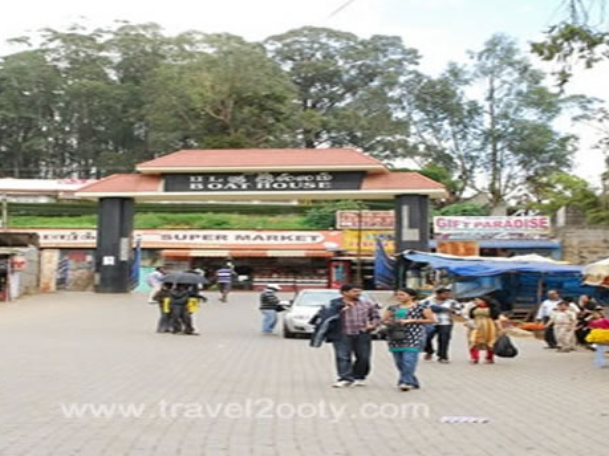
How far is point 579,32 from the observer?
1948 cm

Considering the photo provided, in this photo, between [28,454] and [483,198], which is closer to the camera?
[28,454]

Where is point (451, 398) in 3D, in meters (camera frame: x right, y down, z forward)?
(1.67, 1.93, 11.80)

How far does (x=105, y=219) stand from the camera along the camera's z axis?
39589mm

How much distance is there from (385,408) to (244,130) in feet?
192

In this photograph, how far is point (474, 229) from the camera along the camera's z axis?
4579 cm

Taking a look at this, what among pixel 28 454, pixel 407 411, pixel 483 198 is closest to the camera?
pixel 28 454

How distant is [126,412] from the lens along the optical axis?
32.2 ft

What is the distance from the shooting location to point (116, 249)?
39220mm

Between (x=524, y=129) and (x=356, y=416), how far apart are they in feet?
208

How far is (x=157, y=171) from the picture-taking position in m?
39.4

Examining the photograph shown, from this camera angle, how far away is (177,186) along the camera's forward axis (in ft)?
129

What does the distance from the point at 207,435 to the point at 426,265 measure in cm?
2699

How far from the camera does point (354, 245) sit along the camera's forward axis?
155ft

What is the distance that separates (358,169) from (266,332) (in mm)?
14977

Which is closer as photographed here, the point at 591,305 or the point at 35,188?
the point at 591,305

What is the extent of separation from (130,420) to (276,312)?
14996mm

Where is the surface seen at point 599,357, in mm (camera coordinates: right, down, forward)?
(4677, 2054, 16549)

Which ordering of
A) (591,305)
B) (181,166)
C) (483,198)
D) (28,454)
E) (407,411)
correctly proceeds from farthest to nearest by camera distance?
1. (483,198)
2. (181,166)
3. (591,305)
4. (407,411)
5. (28,454)

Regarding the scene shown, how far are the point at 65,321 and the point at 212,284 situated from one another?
752 inches

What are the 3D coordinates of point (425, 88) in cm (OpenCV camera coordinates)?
(860, -997, 7406)

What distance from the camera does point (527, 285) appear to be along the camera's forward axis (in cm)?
3213

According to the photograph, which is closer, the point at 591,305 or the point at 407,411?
the point at 407,411
